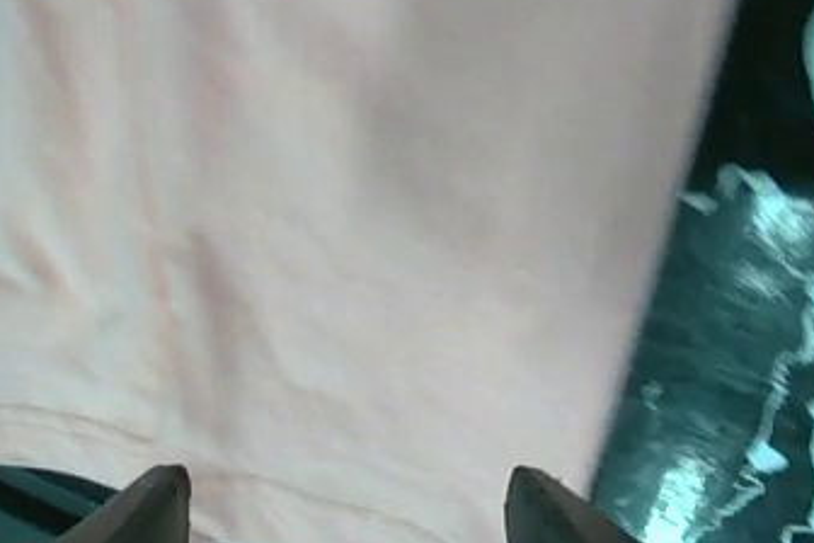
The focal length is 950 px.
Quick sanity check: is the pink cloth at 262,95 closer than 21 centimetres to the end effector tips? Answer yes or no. Yes
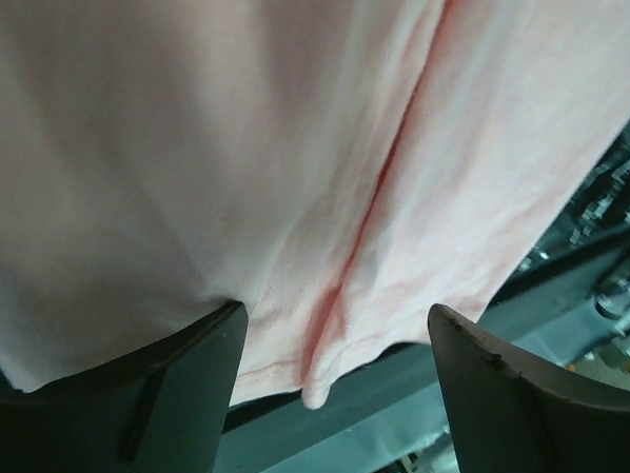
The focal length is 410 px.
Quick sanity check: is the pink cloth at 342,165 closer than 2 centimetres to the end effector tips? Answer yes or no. No
